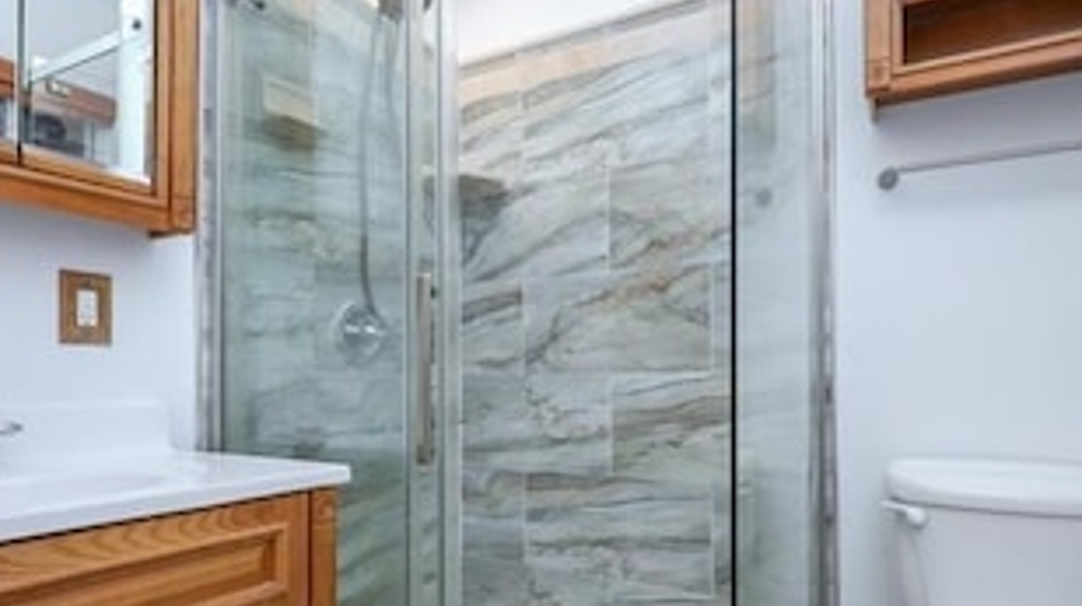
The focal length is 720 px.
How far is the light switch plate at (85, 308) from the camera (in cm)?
124.7
